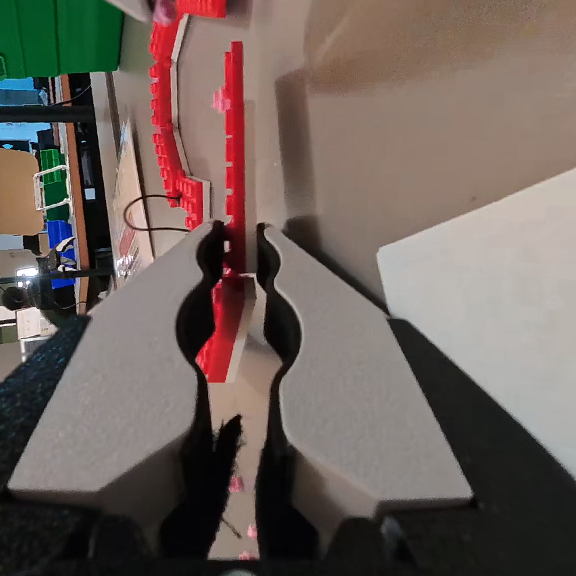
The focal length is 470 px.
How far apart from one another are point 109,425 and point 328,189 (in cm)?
8.0

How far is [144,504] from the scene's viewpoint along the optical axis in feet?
0.220

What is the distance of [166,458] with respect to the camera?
0.068 m

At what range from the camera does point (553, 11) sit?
69mm

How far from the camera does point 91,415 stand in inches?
2.83

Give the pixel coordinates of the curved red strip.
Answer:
(169,127)

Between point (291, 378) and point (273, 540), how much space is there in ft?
0.348

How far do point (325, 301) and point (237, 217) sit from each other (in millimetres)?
43

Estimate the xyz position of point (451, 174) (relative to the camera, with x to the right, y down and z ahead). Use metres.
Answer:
(0.029, -0.021, 0.088)

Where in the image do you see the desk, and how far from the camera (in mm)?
(432, 18), 87 mm

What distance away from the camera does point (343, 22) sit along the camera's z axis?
110mm

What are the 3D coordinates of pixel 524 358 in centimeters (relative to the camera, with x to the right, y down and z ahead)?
(3.7, 1.1, 7.9)

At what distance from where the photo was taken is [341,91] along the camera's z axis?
11.4cm

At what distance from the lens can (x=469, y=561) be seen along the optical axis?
0.061m

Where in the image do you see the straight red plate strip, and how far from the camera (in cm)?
(235, 139), 13.1 cm

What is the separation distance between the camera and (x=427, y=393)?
0.272 feet
